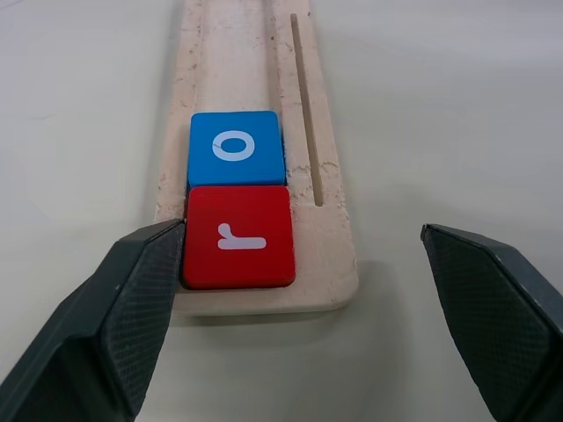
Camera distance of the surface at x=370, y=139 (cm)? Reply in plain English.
The surface at x=370, y=139 sits 13.7 cm from the camera.
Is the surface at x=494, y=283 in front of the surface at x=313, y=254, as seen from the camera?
Yes
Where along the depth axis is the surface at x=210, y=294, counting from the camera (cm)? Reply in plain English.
The depth of the surface at x=210, y=294 is 9.3 cm.
